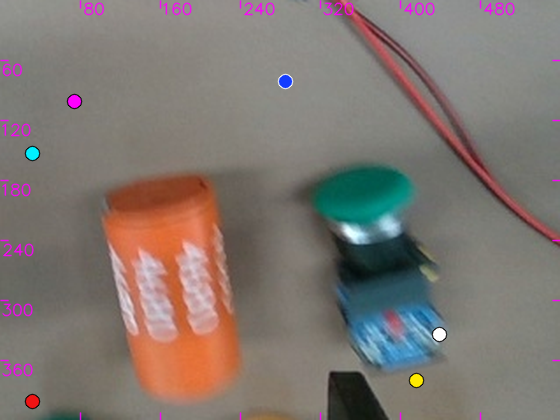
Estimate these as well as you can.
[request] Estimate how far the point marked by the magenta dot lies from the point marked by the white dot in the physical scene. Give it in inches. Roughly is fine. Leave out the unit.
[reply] 7
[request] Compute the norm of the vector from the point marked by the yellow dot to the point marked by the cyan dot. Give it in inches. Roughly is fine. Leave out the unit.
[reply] 8
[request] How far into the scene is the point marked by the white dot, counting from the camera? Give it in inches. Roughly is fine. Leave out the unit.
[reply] 12
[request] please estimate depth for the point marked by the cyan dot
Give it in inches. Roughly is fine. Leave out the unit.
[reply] 11
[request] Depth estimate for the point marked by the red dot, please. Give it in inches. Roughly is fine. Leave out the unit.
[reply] 13
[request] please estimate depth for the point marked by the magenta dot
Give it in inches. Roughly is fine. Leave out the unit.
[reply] 11
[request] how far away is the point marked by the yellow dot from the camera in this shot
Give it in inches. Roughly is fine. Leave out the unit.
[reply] 13
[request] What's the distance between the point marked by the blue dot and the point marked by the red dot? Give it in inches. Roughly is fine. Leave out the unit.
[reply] 8
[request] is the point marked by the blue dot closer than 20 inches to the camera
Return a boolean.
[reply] True
